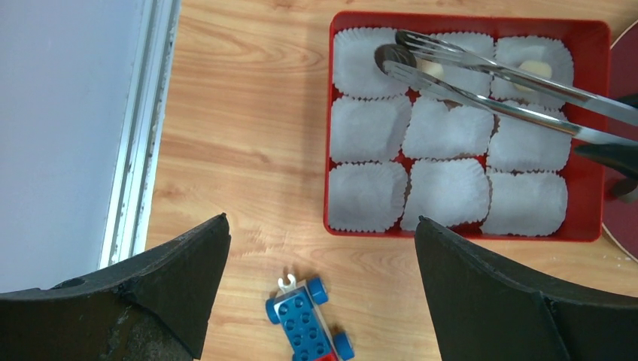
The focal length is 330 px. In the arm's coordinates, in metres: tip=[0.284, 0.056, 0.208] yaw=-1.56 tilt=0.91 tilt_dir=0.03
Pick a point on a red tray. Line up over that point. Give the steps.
Red tray: at (583, 34)
Going straight down, the gripper lands at: (325, 206)
Offset right in the picture: about 0.242 m
Offset up in the picture: about 0.166 m
Picture right, in the arm's axes = (cos(yaw), sin(yaw)) = (cos(-1.56), sin(-1.56)) = (0.011, -1.000)
Picture up, in the arm's axes = (-sin(yaw), cos(yaw)) = (1.000, 0.011)
Move = offset right * picture right + offset up * picture up = 0.242 * (0.011, -1.000) + 0.166 * (1.000, 0.011) = (0.169, -0.240) m
Goal = tip + move = (0.284, 0.056) + (0.169, -0.240) = (0.453, -0.184) m
Distance to move = sqrt(0.169^2 + (-0.240)^2) = 0.294 m
Lined up to begin with (within 0.02 m)? 0.294 >= 0.02, so no
